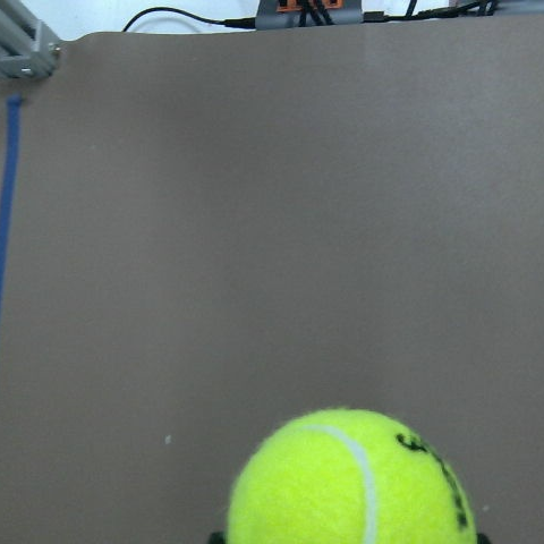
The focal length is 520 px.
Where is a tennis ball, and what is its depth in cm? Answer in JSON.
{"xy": [343, 476], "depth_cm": 13.3}
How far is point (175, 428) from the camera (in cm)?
33.7
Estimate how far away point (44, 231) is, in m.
0.376
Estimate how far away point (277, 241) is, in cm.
34.9
